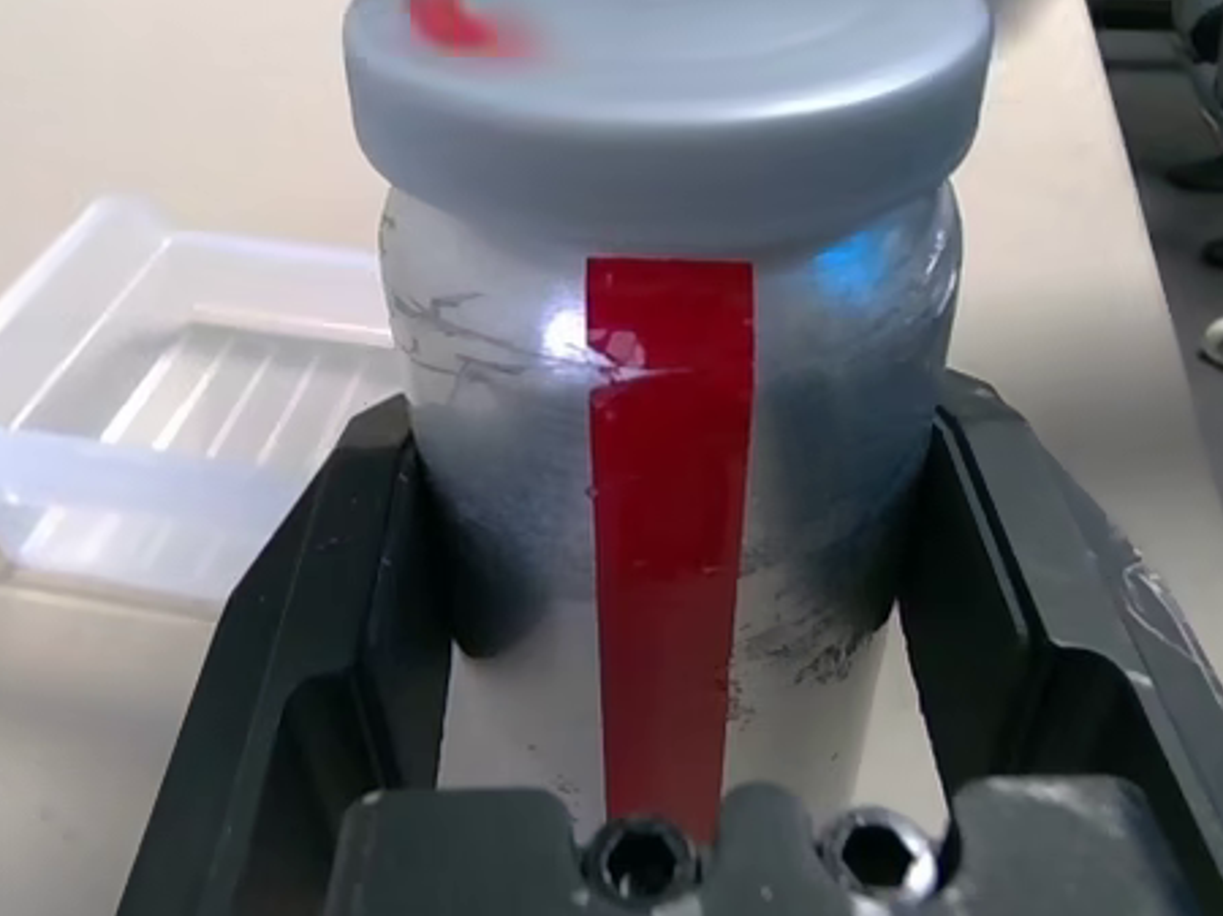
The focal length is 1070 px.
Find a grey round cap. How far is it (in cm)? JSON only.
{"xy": [634, 77], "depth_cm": 7.3}
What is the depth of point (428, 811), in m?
0.063
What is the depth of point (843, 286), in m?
0.079
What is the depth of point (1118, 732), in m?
0.075
